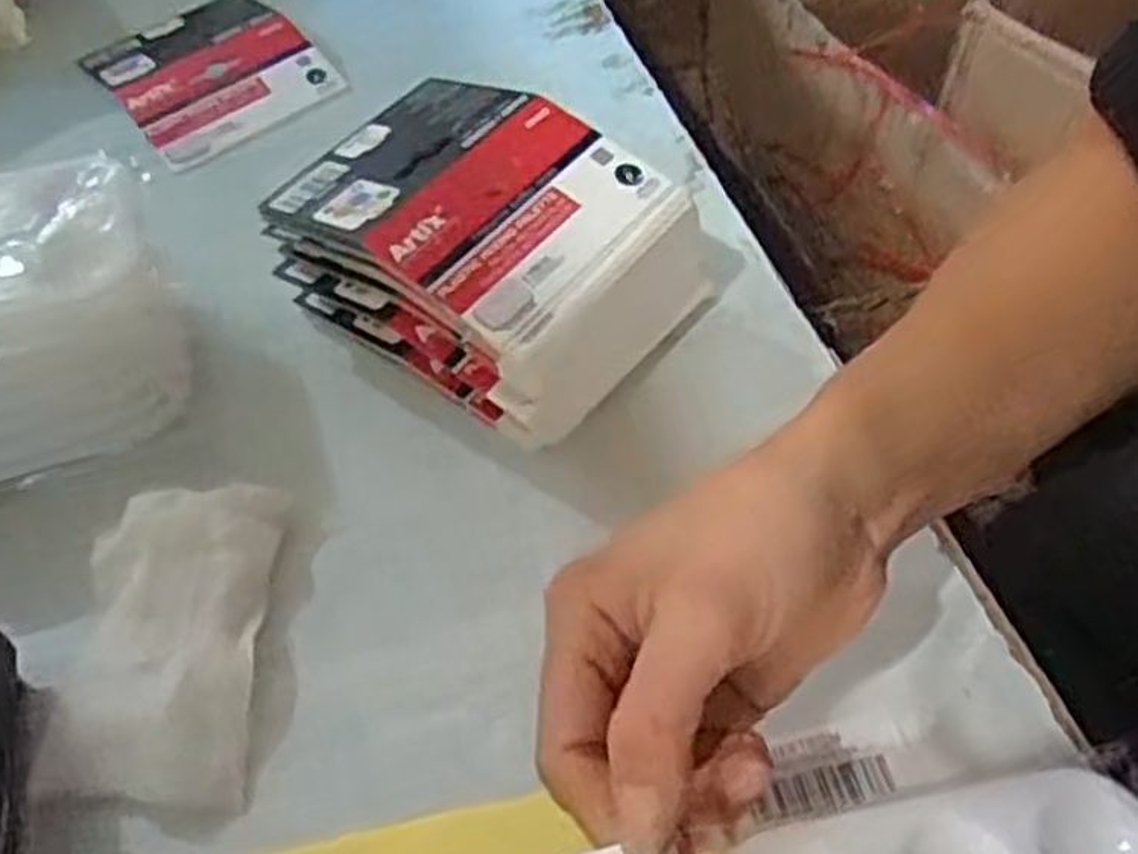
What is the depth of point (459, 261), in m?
0.382
